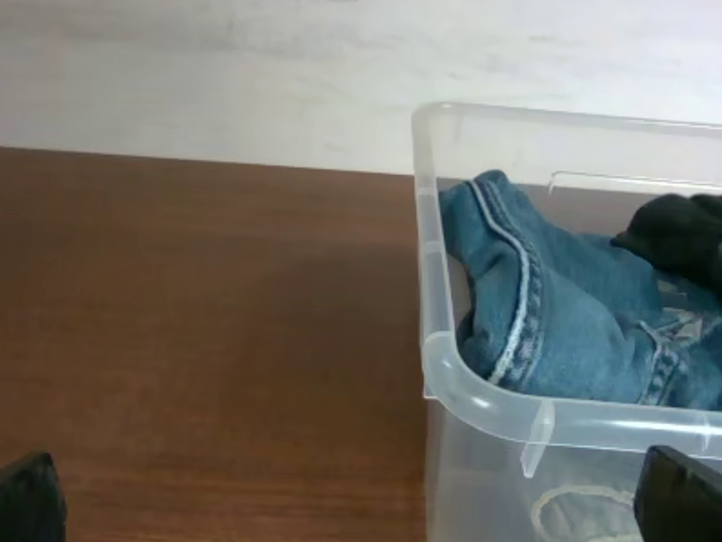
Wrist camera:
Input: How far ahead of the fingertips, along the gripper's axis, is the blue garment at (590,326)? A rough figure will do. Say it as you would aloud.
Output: eleven centimetres
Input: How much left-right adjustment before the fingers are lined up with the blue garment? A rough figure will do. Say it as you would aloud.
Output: right nine centimetres
